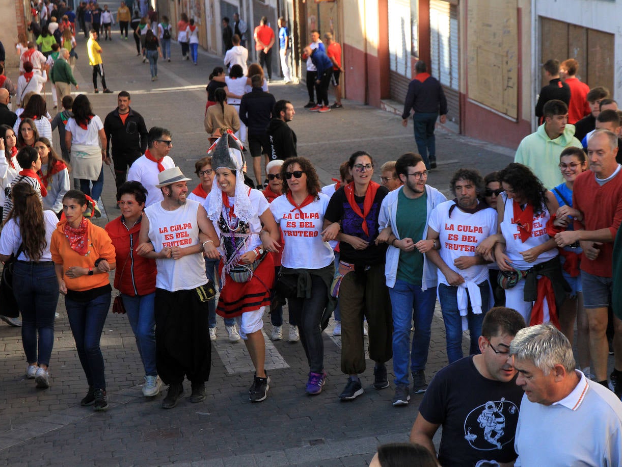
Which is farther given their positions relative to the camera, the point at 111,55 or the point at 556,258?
the point at 111,55

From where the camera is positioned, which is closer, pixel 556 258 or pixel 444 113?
pixel 556 258

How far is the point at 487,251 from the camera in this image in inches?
242

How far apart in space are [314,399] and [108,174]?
10.2 meters

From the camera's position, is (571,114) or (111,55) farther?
(111,55)

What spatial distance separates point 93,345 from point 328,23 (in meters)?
20.5

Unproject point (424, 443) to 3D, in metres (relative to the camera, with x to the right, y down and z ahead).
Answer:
(0.52, 0.96, 4.01)

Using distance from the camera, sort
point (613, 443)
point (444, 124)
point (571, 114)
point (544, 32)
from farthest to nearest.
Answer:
point (444, 124) → point (544, 32) → point (571, 114) → point (613, 443)

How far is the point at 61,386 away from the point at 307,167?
9.09 feet

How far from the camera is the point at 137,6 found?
5730 cm

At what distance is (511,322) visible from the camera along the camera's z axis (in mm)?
3975

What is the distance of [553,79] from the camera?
1097cm

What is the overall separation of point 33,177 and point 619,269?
224 inches

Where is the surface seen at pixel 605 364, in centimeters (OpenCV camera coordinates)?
(210, 93, 623)

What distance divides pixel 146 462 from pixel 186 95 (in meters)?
21.1

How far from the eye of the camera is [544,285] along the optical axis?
6.20 m

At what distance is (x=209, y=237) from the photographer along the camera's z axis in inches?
264

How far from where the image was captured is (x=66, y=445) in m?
6.20

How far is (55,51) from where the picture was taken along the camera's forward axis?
72.1ft

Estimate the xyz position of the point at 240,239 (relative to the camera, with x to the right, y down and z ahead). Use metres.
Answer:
(-0.55, 0.05, 6.76)

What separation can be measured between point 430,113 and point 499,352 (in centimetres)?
1087

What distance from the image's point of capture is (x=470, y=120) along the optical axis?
58.6 ft

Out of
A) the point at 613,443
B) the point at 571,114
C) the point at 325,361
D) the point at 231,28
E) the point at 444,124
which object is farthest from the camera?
the point at 231,28
